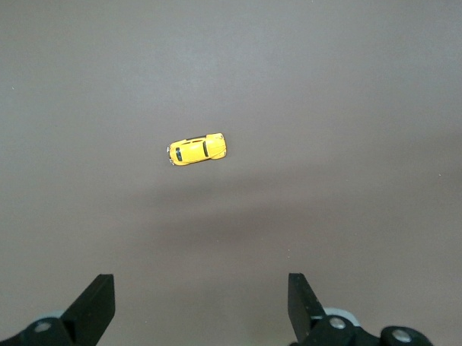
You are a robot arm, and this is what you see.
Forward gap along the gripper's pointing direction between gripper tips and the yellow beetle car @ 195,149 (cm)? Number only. 38.3
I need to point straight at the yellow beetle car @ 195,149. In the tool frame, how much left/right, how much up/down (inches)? left: 1.4, up: 2.4
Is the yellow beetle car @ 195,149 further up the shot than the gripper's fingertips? yes
